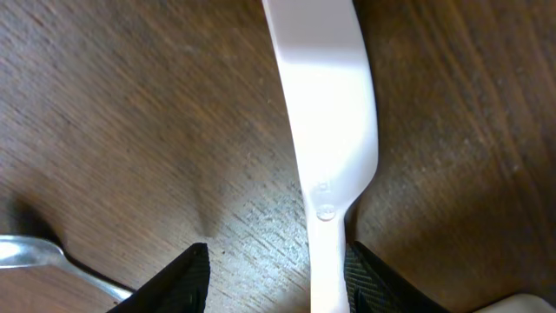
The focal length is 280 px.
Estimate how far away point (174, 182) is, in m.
0.089
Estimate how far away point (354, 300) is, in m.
0.085
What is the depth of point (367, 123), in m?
0.074
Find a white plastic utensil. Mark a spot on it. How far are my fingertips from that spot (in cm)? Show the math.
Where the fingertips would meet: at (276, 257), depth: about 9.5 cm
White plastic utensil: at (326, 130), depth: about 7.6 cm
Forward = object depth - fingertip depth = 7.6 - 9.5 = -1.9 cm
Right of the fingertips: about 1.3 cm
Down from the fingertips: about -4.1 cm
Distance = sqrt(forward^2 + right^2 + down^2) = sqrt((-1.9)^2 + 1.3^2 + (-4.1)^2) = 4.7 cm
